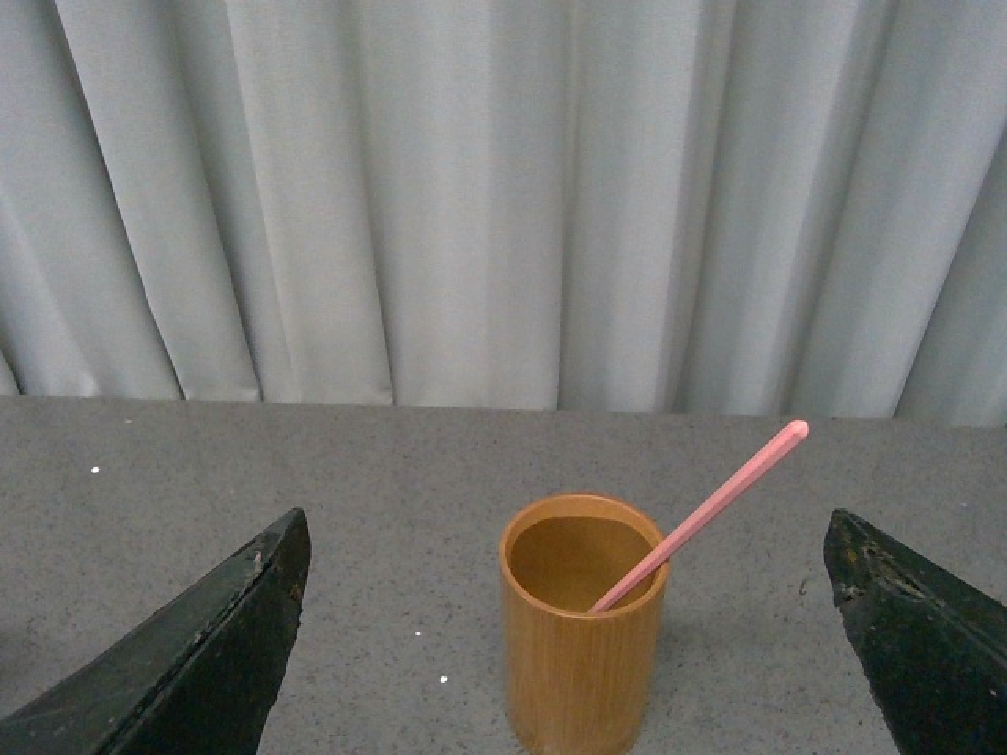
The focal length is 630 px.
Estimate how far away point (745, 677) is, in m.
0.38
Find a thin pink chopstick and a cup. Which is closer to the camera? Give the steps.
Thin pink chopstick: pixel (795, 431), depth ≈ 24.5 cm
Cup: pixel (578, 664), depth ≈ 29.0 cm
Compare the depths: 24.5 < 29.0
Closer to the camera: thin pink chopstick
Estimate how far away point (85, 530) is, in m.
0.49
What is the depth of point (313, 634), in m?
0.41
